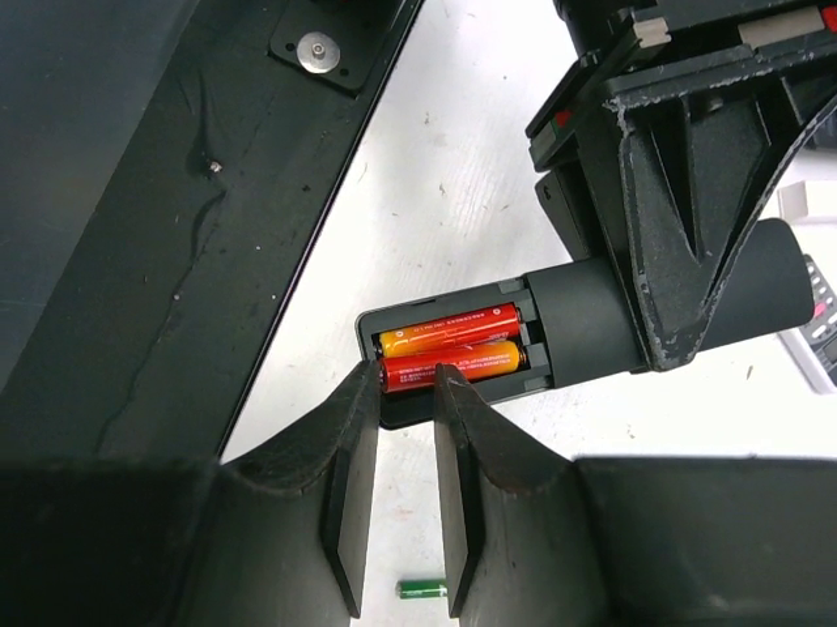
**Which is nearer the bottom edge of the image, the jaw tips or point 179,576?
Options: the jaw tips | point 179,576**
point 179,576

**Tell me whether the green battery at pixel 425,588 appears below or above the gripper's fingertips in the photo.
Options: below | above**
below

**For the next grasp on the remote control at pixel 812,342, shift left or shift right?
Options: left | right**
right

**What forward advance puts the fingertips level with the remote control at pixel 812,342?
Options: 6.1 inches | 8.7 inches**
6.1 inches

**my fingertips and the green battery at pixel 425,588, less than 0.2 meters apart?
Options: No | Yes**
No

